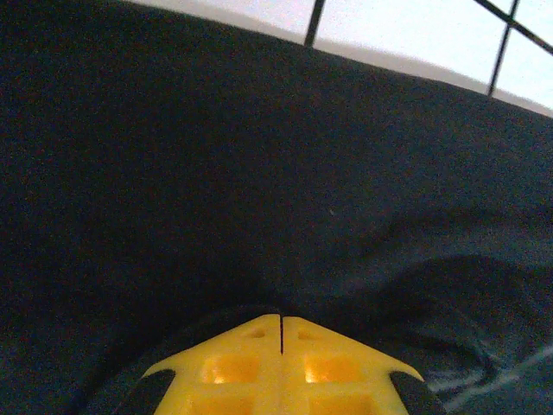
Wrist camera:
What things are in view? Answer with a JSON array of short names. ["black cloth", "white surface with dark lines", "yellow gripper fingers"]
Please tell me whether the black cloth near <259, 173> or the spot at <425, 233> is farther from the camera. the spot at <425, 233>
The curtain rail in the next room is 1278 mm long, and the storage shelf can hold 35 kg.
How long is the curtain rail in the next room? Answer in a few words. 1278 mm
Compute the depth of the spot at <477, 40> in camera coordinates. about 15.9 centimeters
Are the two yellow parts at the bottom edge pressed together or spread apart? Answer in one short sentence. They are pressed together.
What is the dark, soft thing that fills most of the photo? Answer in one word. Cloth
